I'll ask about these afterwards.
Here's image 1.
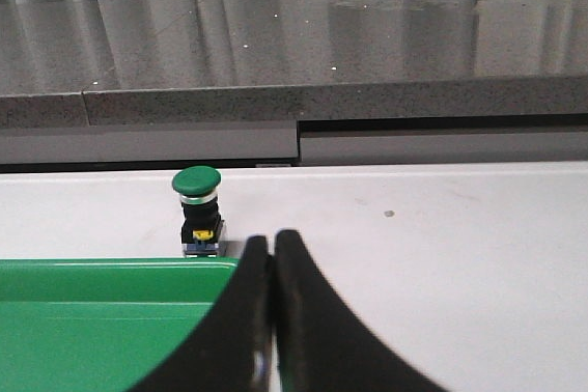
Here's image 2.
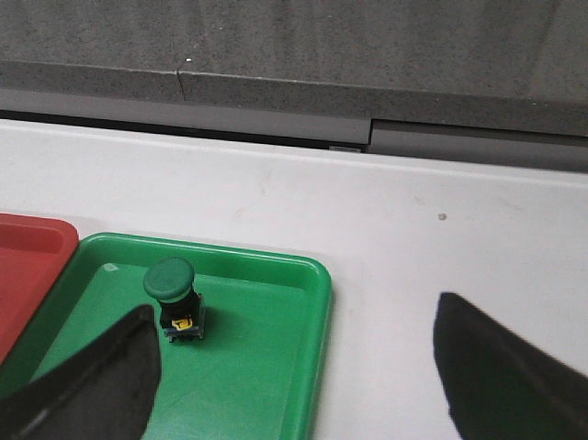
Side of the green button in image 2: left.
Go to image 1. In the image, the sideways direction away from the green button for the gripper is right.
